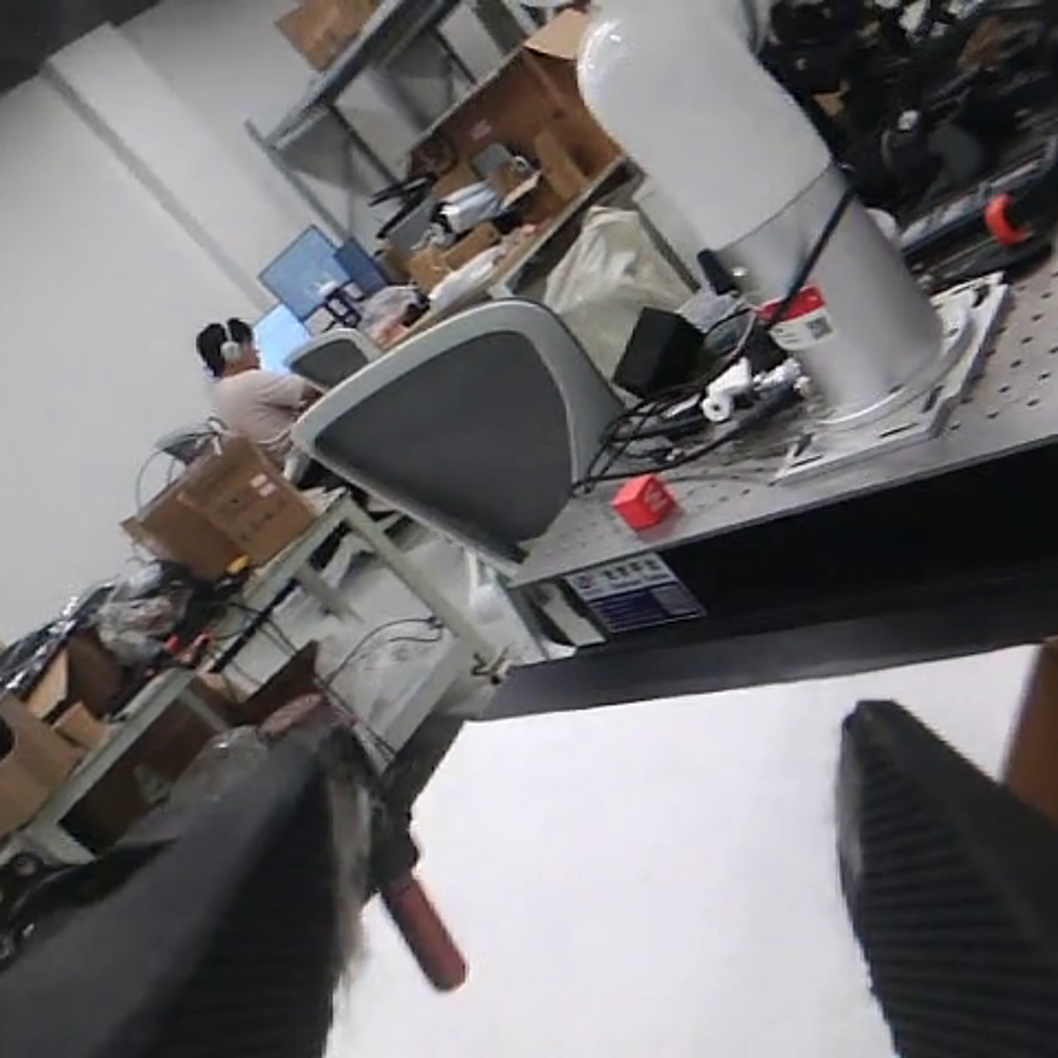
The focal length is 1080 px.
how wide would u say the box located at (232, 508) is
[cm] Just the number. 32.6
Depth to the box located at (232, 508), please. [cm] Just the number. 242.6
